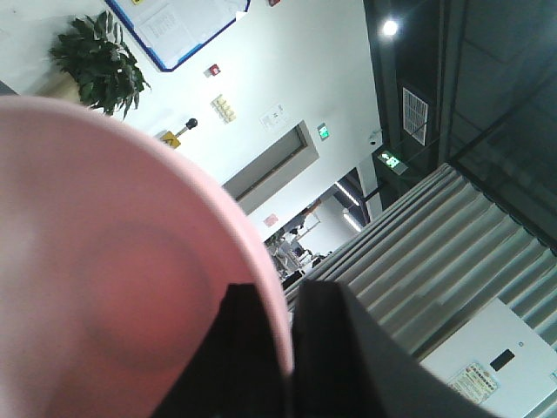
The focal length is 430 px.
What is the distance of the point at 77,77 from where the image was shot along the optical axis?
3.13 m

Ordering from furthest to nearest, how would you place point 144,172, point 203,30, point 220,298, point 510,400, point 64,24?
point 203,30, point 64,24, point 510,400, point 220,298, point 144,172

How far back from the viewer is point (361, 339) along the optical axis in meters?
0.08

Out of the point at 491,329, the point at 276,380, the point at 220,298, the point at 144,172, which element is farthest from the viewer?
the point at 491,329

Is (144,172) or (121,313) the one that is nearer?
(144,172)

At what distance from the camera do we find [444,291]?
11.699 feet

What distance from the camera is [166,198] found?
0.13m

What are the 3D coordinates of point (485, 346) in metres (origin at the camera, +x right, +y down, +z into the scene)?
(1.291, 0.908, 2.670)

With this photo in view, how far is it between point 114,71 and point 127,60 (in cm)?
15.3

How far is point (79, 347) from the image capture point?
150mm

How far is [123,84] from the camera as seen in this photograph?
10.712 ft

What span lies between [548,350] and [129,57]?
3441mm

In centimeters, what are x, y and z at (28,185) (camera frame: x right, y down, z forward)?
(-7.5, -0.4, 13.0)

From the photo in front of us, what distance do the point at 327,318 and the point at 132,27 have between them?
363.1 centimetres

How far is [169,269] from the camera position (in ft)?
0.49

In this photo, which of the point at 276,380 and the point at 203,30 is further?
the point at 203,30

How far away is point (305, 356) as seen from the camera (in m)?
0.09

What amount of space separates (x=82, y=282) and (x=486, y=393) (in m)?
2.96

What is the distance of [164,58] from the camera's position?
3635 mm

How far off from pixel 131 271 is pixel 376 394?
108mm

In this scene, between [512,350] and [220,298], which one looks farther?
[512,350]

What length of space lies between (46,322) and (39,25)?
3.48m

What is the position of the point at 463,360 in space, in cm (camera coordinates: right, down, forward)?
(116.0, 100.2, 267.8)
